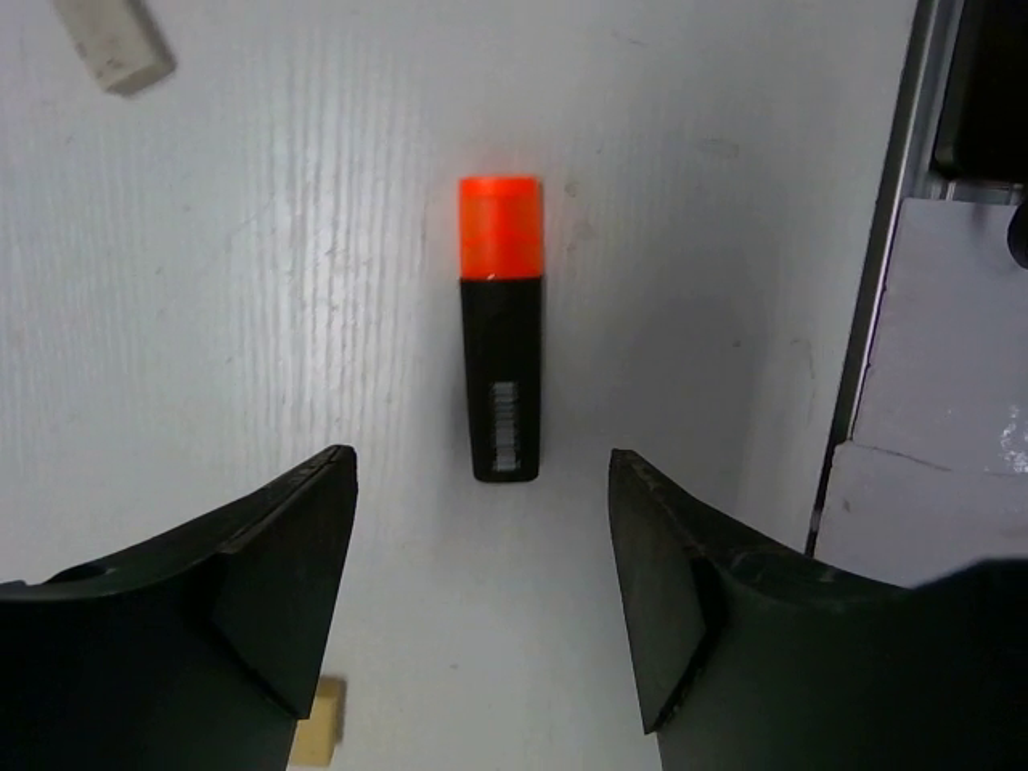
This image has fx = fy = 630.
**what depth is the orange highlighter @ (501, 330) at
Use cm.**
It's roughly 20.9 centimeters from the lens.

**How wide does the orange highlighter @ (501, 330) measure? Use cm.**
2.6 centimeters

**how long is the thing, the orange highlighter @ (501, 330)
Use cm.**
Roughly 10.3 centimeters at its longest.

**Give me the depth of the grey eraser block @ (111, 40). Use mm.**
It's roughly 190 millimeters from the lens.

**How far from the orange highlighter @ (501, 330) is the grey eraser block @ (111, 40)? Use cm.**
approx 14.9 centimeters

